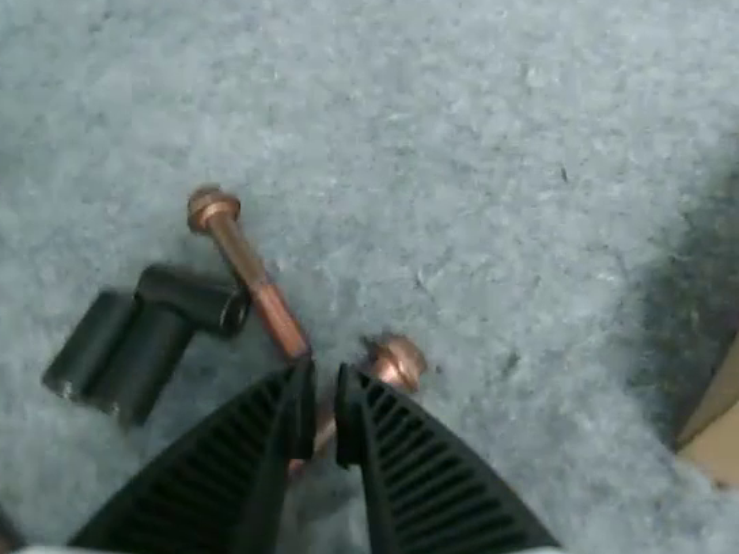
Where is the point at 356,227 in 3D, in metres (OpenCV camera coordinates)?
(-0.005, -0.018, 0.227)

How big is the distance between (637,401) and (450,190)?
0.099 metres

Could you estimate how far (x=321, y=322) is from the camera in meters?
0.206

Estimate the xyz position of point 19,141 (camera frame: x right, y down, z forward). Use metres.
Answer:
(-0.148, -0.057, 0.258)

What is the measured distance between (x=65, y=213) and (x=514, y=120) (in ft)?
0.603

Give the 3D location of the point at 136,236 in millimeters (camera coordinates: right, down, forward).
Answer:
(-87, -15, 228)

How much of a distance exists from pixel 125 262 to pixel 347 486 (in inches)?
4.50

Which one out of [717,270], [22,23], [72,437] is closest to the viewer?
[72,437]

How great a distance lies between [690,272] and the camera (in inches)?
8.34

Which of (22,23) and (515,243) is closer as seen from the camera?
(515,243)

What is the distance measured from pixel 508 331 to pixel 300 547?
0.298 feet

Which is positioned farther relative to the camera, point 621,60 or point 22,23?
point 22,23

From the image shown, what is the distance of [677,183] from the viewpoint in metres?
0.235

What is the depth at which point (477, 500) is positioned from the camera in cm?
8.9

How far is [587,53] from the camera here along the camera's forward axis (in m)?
0.280

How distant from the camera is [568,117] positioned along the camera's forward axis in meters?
0.257

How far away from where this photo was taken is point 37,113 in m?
0.268

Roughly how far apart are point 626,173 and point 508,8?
0.116 metres

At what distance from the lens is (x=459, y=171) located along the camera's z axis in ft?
0.791

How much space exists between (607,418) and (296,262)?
0.372 feet

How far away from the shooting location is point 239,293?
7.82 inches

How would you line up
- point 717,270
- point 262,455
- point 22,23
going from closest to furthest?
point 262,455, point 717,270, point 22,23

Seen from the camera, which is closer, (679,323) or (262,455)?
(262,455)
